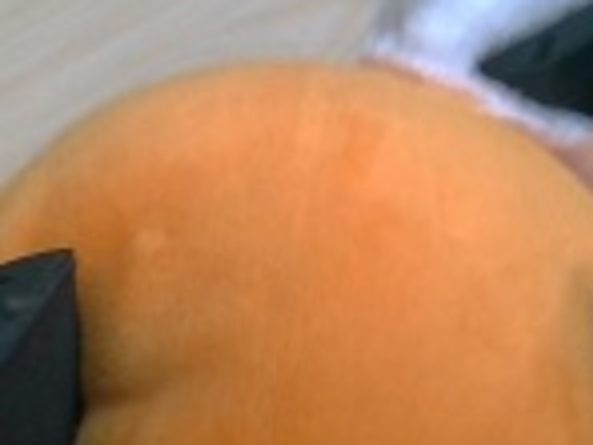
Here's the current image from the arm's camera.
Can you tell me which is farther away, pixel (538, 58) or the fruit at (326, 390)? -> The more distant is pixel (538, 58).
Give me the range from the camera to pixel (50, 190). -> Its depth is about 0.102 m.
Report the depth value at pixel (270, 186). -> Close to 0.094 m.
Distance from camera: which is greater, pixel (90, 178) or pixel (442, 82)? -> That would be pixel (442, 82).
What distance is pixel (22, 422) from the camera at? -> Looks like 0.075 m.
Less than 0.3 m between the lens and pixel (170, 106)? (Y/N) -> Y
